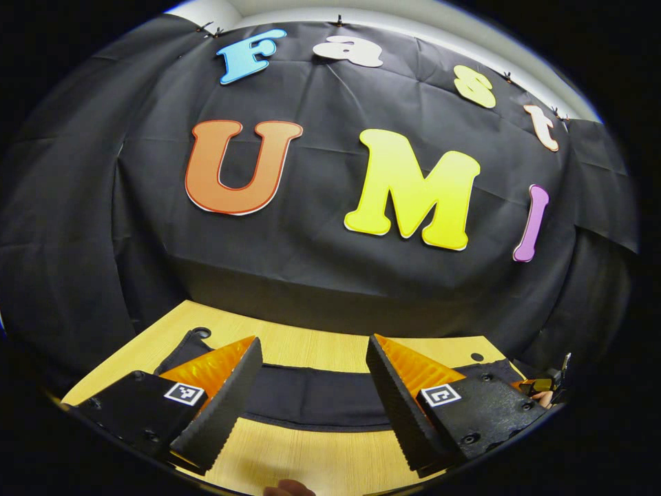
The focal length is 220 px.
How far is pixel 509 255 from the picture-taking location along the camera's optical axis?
50.9 cm

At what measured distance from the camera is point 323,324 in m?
0.572

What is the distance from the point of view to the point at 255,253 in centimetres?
50.8

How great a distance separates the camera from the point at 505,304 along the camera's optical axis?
0.565 metres

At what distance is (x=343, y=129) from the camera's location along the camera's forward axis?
460 millimetres

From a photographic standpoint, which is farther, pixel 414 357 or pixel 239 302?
pixel 239 302

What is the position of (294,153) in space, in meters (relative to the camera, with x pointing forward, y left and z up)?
(0.470, 0.082, 0.252)

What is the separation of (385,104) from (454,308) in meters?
0.676

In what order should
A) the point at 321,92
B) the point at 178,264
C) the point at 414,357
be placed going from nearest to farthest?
the point at 414,357 → the point at 321,92 → the point at 178,264

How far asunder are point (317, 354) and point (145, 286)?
0.606 metres

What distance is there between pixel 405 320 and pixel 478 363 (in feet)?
1.022

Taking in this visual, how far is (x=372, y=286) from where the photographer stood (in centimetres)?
52.7

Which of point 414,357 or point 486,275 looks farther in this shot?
point 486,275

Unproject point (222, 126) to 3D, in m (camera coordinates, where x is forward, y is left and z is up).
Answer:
(0.454, 0.285, 0.374)

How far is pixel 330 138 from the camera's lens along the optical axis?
0.465 meters

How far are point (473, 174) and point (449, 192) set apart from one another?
0.354 feet

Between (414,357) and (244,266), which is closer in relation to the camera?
(414,357)

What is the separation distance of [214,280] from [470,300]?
0.742 m

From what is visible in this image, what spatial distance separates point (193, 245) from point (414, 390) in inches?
23.34

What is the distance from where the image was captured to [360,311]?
552 mm

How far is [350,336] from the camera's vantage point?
0.589 metres

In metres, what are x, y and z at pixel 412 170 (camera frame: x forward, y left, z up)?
(0.477, -0.200, 0.212)

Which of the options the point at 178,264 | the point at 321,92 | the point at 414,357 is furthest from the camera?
the point at 178,264
